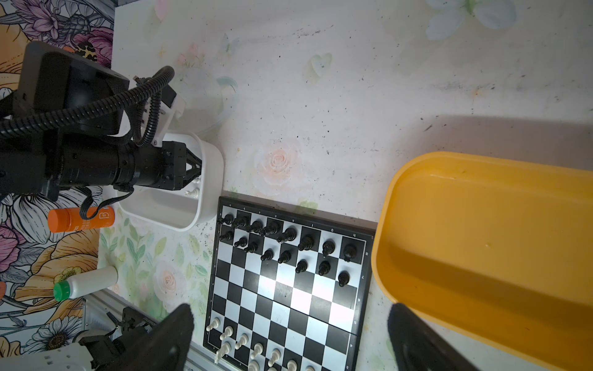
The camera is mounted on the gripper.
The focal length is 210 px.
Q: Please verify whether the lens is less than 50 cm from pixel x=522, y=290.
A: yes
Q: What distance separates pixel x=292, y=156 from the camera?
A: It's about 34.9 cm away.
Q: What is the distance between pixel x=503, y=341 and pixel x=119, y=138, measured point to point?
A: Around 46.4 cm.
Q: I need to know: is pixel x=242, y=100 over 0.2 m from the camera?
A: yes
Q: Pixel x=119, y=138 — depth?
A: The depth is 25.4 cm.
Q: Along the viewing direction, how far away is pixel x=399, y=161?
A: 28.5 cm or so.
